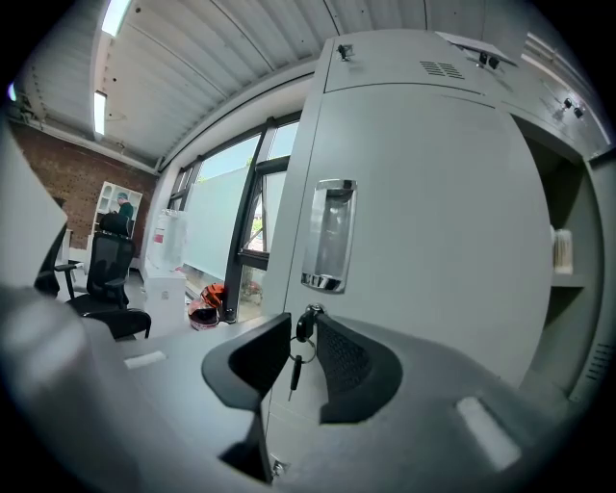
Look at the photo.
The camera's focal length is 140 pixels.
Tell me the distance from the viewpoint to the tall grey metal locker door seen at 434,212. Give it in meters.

0.094 m.

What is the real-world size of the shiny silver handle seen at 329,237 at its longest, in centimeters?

10.4 cm.

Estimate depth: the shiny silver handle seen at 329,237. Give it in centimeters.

12.9 cm.

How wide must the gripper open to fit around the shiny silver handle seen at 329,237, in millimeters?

40 mm.

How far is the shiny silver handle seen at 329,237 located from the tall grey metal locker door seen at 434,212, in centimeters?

9.2 cm.

